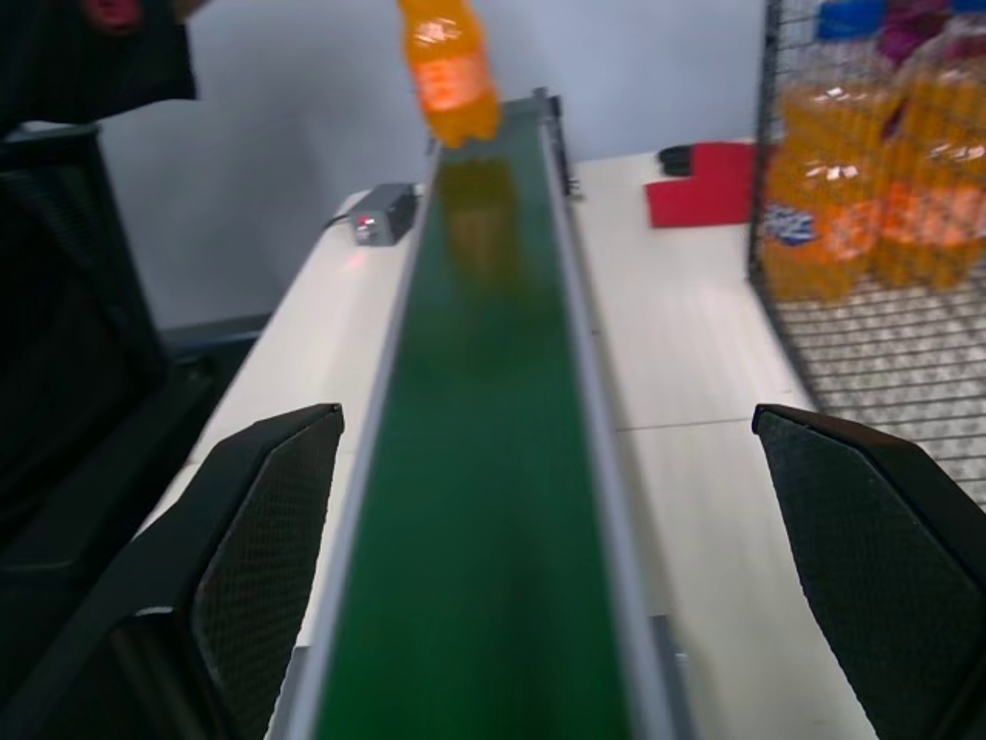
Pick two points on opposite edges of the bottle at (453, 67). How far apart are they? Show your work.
Physical size ≈ 6.1 cm
Opposite edges: (412, 77), (487, 59)
Size in the image = √((487 - 412)² + (77 - 59)²) = 77 px
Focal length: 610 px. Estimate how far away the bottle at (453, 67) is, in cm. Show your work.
Distance = focal length × physical size / size in the image = 610 × 6.1 / 77 = 48.3 cm
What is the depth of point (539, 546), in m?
0.18
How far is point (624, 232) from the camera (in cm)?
48.4
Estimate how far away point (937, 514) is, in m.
0.06
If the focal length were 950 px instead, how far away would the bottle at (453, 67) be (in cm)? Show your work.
Distance = focal length × physical size / size in the image = 950 × 6.1 / 77 = 75.3 cm
